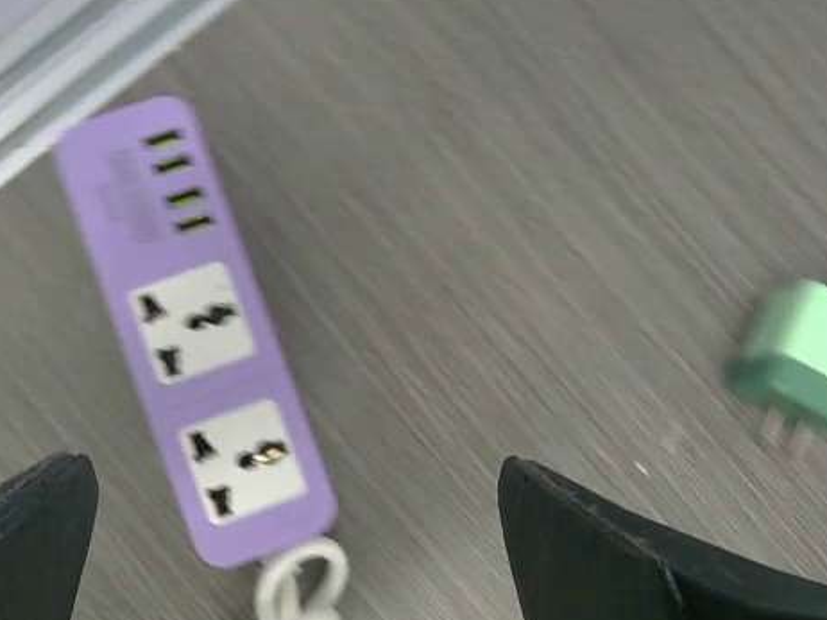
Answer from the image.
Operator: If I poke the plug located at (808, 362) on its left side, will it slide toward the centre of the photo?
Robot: no
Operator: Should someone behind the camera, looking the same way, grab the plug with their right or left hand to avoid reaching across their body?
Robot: right
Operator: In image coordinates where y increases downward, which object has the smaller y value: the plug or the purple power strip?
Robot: the purple power strip
